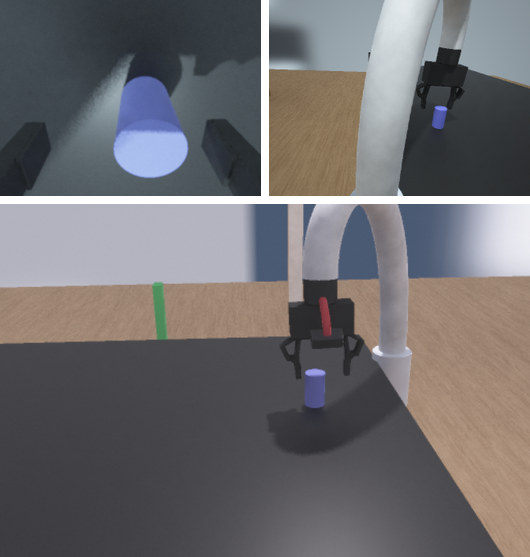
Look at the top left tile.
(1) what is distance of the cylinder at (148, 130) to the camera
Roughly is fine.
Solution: 9cm from the camera.
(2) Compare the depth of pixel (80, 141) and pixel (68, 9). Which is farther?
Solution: Pixel (80, 141) is further.
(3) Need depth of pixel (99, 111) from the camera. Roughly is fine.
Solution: That's 16cm.
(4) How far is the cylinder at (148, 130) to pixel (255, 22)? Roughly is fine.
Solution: About 11cm.
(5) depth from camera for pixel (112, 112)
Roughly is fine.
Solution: 16cm from the camera.
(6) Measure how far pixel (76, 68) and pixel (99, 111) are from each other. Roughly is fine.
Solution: Roughly 4cm in a straight line.
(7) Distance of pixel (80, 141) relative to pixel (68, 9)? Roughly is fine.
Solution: Close to 11cm.
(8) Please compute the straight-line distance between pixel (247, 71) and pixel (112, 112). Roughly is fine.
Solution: Approximately 11cm.
